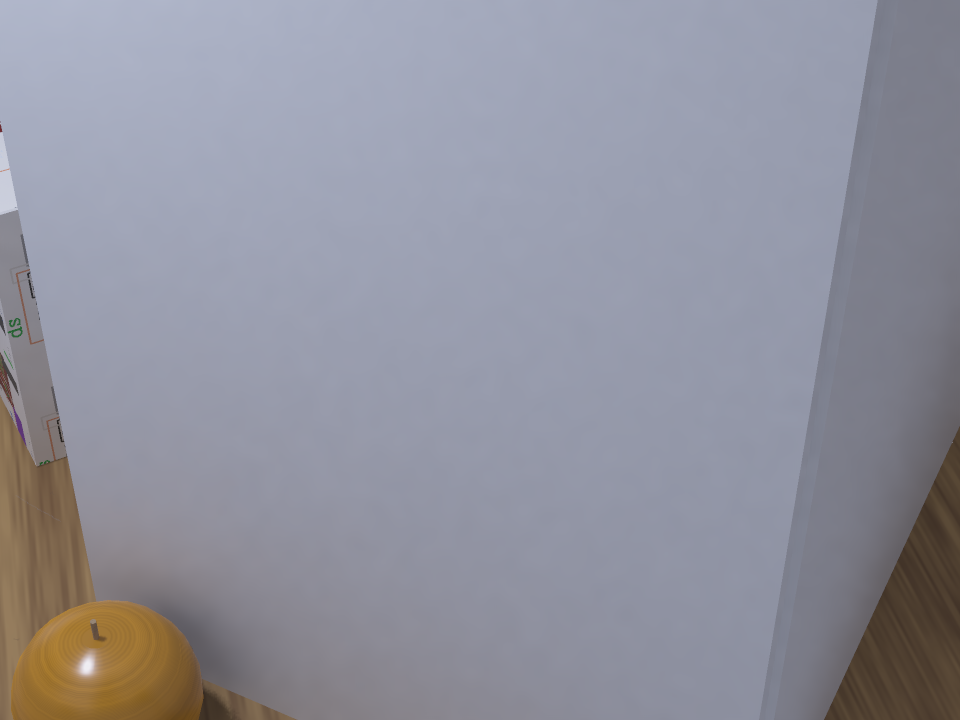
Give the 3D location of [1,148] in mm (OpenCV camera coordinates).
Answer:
(-225, -100, 875)

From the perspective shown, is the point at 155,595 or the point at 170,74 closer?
the point at 170,74

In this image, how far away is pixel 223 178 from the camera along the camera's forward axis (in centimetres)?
63.1

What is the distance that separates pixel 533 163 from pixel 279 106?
0.091 meters

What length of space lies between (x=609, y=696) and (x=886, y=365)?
0.536 ft

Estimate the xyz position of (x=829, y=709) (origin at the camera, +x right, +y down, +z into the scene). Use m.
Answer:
(0.155, 0.155, 0.825)

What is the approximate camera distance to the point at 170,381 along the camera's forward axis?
0.714 meters

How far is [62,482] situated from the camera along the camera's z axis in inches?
36.60

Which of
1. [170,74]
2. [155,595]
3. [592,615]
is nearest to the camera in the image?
[170,74]

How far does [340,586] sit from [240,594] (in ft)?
0.193

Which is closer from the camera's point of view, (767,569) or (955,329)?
(767,569)

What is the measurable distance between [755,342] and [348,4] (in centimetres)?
16.0

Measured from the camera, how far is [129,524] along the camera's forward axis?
0.788 m

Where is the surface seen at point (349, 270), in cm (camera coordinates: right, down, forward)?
(-4.4, -3.0, 62.9)

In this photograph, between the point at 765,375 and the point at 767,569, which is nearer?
the point at 765,375

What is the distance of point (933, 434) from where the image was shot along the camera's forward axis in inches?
34.06

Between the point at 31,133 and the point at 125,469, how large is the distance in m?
0.162

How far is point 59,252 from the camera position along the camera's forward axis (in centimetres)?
69.8

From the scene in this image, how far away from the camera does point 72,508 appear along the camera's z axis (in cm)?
91.6

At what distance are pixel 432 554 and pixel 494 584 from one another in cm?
2.7

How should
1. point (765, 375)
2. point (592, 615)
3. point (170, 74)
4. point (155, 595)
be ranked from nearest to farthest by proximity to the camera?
1. point (765, 375)
2. point (170, 74)
3. point (592, 615)
4. point (155, 595)

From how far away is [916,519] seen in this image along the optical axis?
35.92 inches

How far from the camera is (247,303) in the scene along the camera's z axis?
665 millimetres
